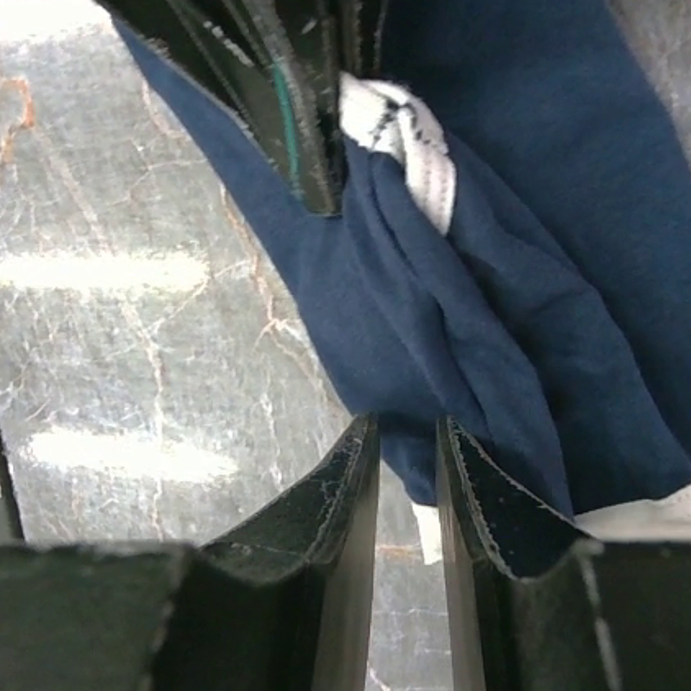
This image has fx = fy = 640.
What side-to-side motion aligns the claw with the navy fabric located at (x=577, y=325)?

1.4 inches to the right.

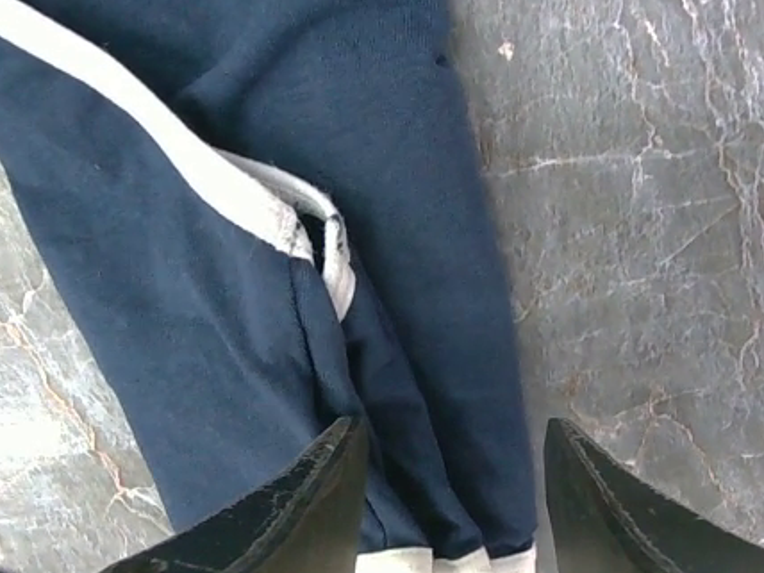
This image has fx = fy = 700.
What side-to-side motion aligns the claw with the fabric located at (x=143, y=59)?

2.3 inches to the left.

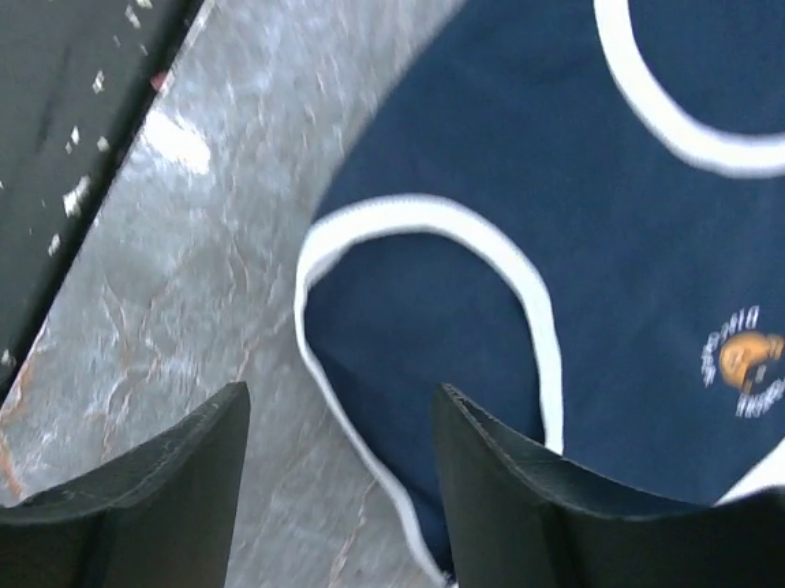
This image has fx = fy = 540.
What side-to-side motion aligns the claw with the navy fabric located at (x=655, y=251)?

4.3 inches to the right.

